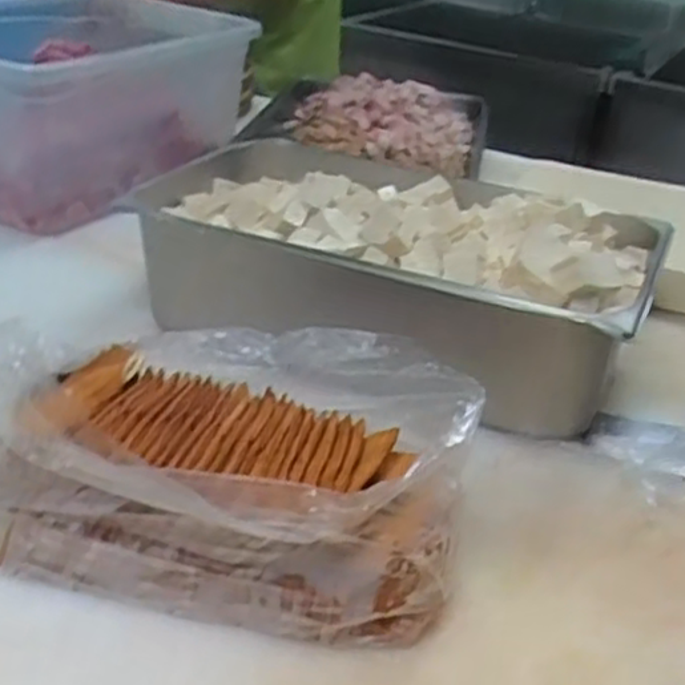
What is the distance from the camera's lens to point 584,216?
3.079ft

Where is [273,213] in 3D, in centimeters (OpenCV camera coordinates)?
(-6.8, -12.6, 90.7)

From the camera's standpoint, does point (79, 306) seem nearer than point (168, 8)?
Yes

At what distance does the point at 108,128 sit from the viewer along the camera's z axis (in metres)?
1.173

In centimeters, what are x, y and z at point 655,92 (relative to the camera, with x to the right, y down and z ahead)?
(73.3, -58.5, 216.9)

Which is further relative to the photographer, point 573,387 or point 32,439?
point 573,387

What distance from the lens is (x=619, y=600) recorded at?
677 millimetres

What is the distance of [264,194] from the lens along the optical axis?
933 millimetres

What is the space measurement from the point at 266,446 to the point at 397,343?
122 mm

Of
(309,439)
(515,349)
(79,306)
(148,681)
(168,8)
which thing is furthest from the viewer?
(168,8)

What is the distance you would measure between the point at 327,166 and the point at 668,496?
489mm

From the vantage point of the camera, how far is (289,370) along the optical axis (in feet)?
2.277

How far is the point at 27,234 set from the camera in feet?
3.789

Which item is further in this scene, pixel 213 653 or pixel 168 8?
pixel 168 8

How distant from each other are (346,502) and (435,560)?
9.5cm

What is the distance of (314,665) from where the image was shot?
0.596 m

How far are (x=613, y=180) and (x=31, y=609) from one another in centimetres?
105.9

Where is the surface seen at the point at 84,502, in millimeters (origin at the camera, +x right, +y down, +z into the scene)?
(-169, 105, 601)

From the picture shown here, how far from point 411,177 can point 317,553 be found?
22.79 inches

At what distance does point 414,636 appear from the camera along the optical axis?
24.07 inches

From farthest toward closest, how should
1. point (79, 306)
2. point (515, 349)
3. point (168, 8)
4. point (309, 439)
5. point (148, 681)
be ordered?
1. point (168, 8)
2. point (79, 306)
3. point (515, 349)
4. point (309, 439)
5. point (148, 681)

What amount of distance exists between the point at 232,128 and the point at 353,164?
506 mm

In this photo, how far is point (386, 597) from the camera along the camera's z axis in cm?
58.2
